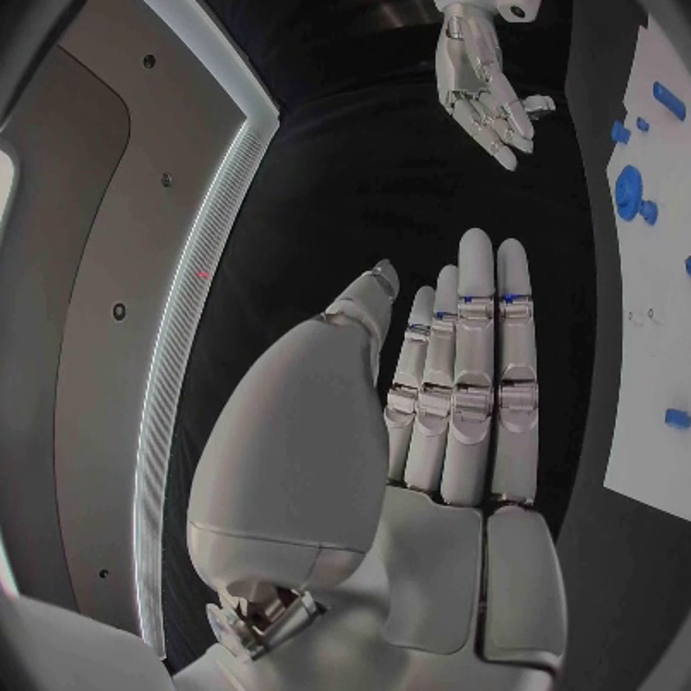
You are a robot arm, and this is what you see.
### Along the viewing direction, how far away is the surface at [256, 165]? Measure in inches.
50.4 in

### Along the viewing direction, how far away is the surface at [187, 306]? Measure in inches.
43.8 in

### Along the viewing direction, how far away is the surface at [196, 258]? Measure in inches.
44.0 in

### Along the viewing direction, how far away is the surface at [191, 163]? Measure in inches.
39.4 in

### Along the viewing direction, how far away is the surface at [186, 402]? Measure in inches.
40.8 in

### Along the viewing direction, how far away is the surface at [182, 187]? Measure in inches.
39.3 in

